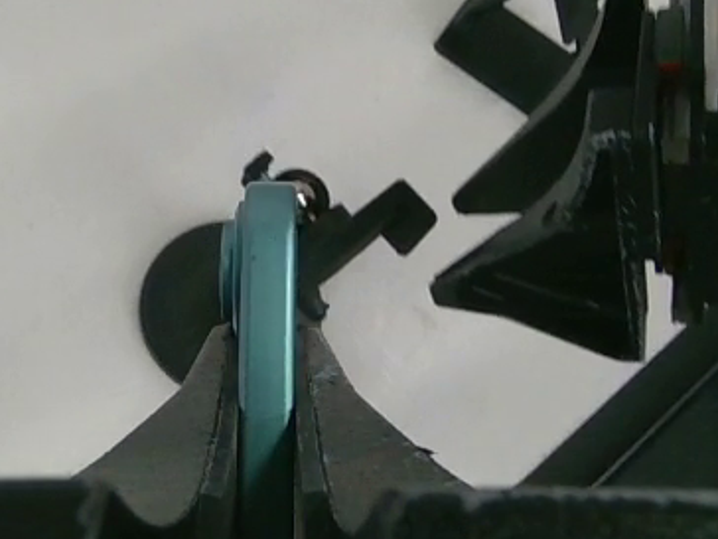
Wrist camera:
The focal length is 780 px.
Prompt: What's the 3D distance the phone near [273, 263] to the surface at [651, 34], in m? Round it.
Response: Around 0.17 m.

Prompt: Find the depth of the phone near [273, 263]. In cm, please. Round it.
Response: The phone near [273, 263] sits about 11 cm away.

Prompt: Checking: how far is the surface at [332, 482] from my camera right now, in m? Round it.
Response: It's roughly 0.08 m from the lens.

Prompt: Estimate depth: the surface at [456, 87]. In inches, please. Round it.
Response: Depth: 23 in.

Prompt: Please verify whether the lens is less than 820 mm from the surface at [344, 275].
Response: Yes

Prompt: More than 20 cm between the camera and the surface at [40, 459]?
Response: Yes

